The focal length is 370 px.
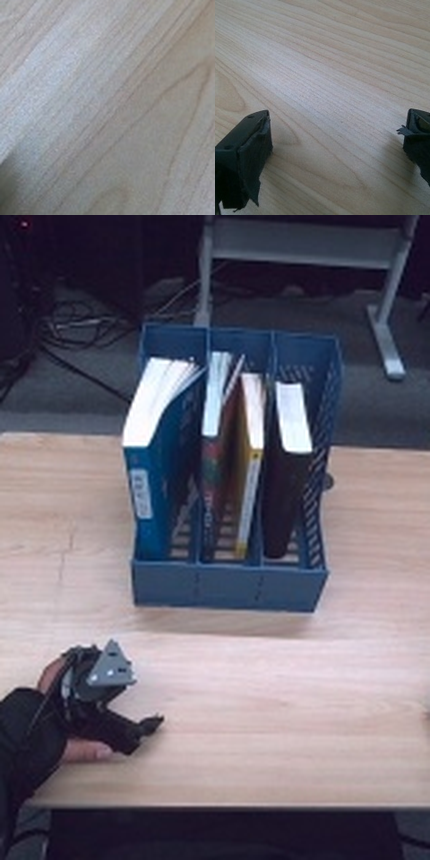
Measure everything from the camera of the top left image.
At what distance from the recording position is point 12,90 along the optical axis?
114 millimetres

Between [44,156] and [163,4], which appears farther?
[163,4]

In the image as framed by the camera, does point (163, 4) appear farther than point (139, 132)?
Yes

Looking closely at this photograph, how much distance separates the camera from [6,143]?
10.5 centimetres

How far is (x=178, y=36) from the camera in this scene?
123 mm

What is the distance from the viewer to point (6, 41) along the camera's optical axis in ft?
0.40

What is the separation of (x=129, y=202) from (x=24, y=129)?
37 mm

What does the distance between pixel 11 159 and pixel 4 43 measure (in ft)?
0.13

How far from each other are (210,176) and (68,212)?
0.131 ft

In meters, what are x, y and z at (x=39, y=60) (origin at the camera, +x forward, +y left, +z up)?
(0.119, 0.021, 0.015)

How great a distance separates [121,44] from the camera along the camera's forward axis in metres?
0.12

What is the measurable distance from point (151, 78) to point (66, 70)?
0.087 ft

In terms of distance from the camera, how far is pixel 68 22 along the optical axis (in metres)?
0.13

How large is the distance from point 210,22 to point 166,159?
0.05 meters

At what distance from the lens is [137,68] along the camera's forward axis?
117 millimetres

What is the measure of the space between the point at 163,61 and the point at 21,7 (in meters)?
0.05

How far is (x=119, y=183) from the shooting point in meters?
0.10

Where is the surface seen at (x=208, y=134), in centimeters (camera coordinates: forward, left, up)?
(10.6, -3.0, -0.8)

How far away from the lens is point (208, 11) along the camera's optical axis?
12.8 centimetres

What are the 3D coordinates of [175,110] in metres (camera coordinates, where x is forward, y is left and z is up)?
(0.110, -0.020, -0.001)
